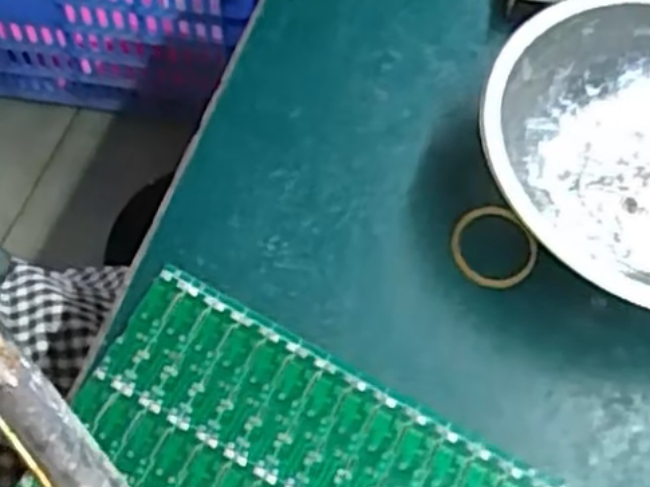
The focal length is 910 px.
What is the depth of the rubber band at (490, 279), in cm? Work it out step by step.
Endpoints: (450, 248), (539, 248)
True size ≈ 3.2 cm
Size in the image = 539 − 450 = 89 px
Distance from the camera = focal length × true size / size in the image = 910 × 3.2 / 89 = 32.7 cm
